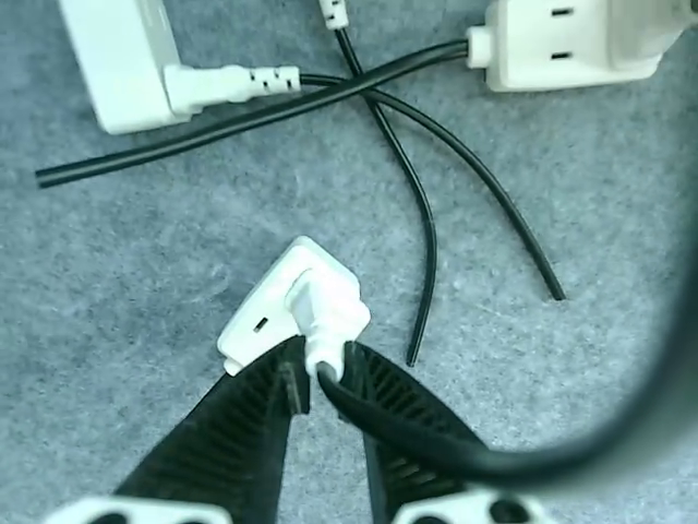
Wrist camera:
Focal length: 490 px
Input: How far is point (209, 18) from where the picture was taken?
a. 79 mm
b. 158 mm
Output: b. 158 mm
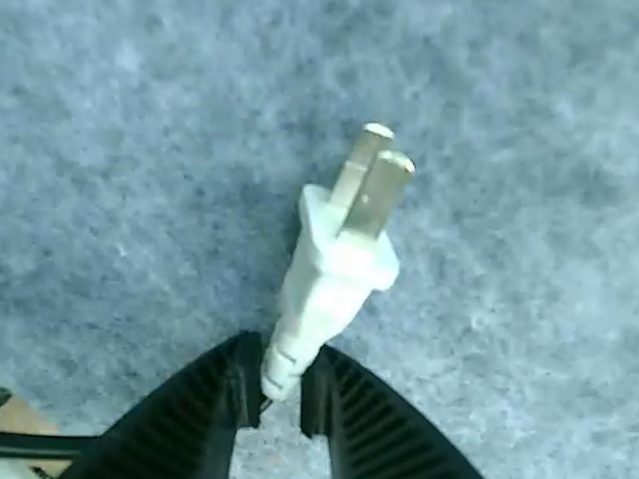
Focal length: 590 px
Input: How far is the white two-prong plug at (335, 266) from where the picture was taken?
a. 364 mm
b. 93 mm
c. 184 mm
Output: b. 93 mm
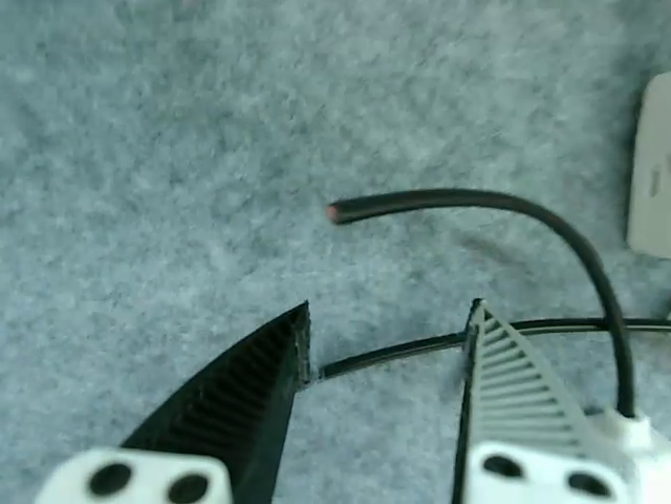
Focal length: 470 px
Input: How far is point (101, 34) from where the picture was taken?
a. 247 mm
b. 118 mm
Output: b. 118 mm
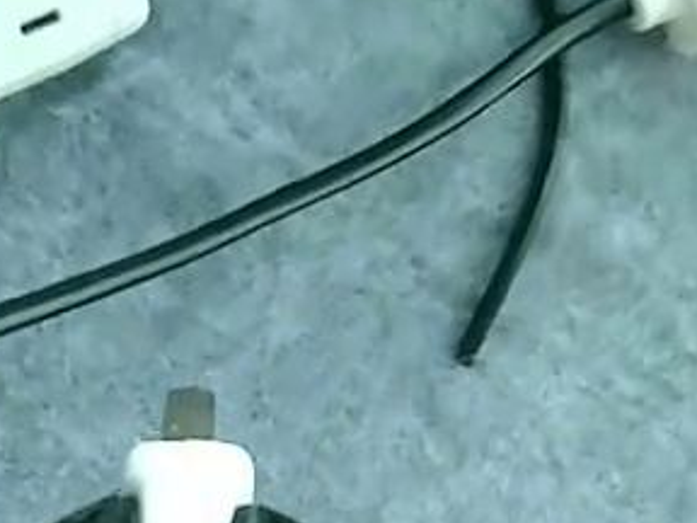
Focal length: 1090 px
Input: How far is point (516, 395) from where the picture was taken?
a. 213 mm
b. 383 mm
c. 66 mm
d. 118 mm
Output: a. 213 mm
